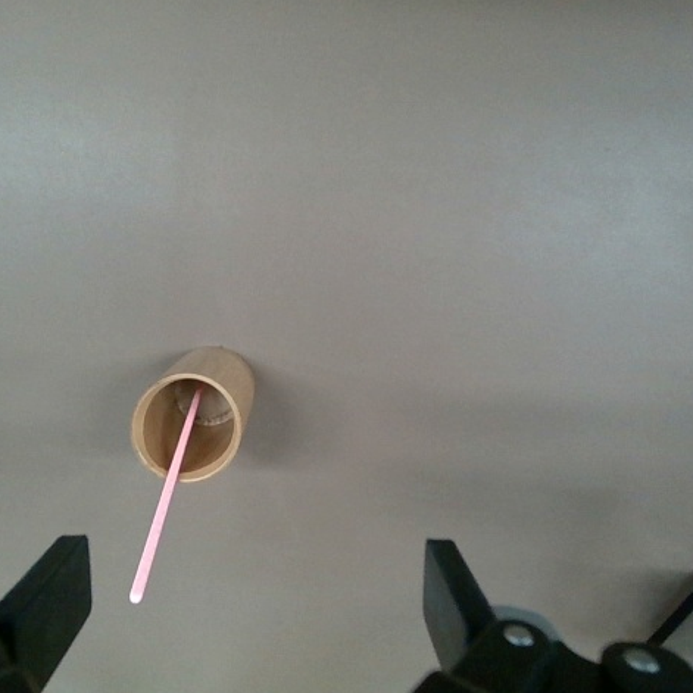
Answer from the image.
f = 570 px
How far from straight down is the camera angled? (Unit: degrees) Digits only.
10
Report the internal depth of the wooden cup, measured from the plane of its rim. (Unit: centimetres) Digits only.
11.7
